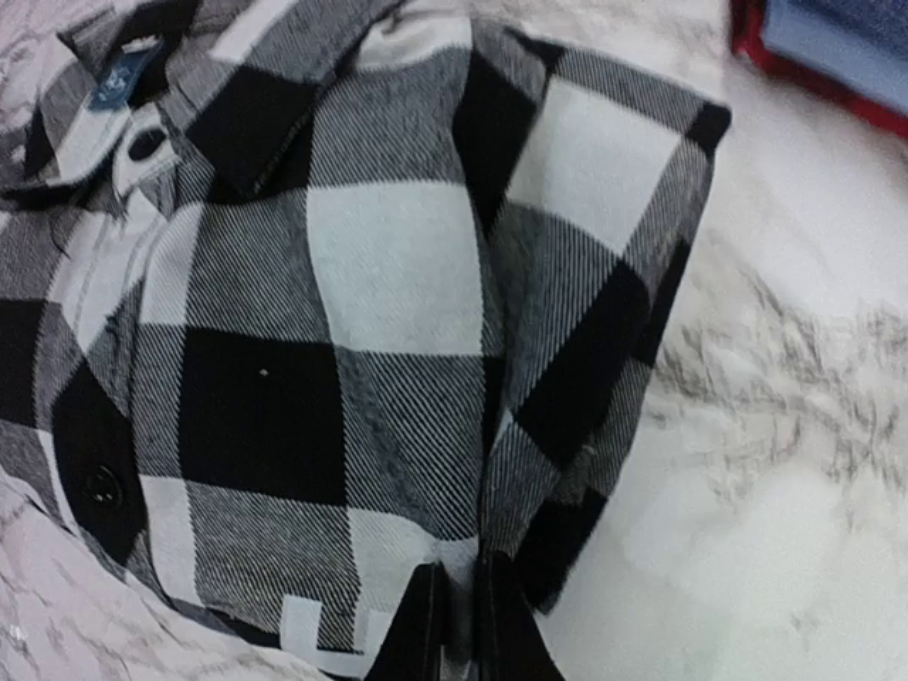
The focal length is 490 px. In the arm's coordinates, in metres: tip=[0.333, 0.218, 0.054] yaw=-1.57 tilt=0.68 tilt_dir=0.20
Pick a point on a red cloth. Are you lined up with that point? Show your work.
Red cloth: pixel (748, 31)
Going straight down, the gripper lands at: (447, 584)
Offset right in the picture ≈ 0.109 m
Offset up in the picture ≈ 0.162 m
Picture right, in the arm's axes = (cos(yaw), sin(yaw)) = (cos(-1.57), sin(-1.57)) = (0.001, -1.000)
Picture up, in the arm's axes = (-sin(yaw), cos(yaw)) = (1.000, 0.001)
Move = offset right × picture right + offset up × picture up = 0.109 × (0.001, -1.000) + 0.162 × (1.000, 0.001) = (0.162, -0.109) m
Target = tip + move = (0.333, 0.218) + (0.162, -0.109) = (0.495, 0.109) m
Distance to move = √(0.162² + (-0.109)²) = 0.195 m
Lined up (within 0.02 m)? 0.195 ≥ 0.02, so no
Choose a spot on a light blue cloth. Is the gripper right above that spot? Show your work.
Light blue cloth: pixel (799, 34)
Going straight down, the gripper lands at: (447, 584)
Offset right in the picture ≈ 0.113 m
Offset up in the picture ≈ 0.141 m
Picture right, in the arm's axes = (cos(yaw), sin(yaw)) = (cos(-1.57), sin(-1.57)) = (0.001, -1.000)
Picture up, in the arm's axes = (-sin(yaw), cos(yaw)) = (1.000, 0.001)
Move = offset right × picture right + offset up × picture up = 0.113 × (0.001, -1.000) + 0.141 × (1.000, 0.001) = (0.141, -0.113) m
Target = tip + move = (0.333, 0.218) + (0.141, -0.113) = (0.474, 0.105) m
Distance to move = √(0.141² + (-0.113)²) = 0.181 m
Lined up (within 0.02 m)? 0.181 ≥ 0.02, so no
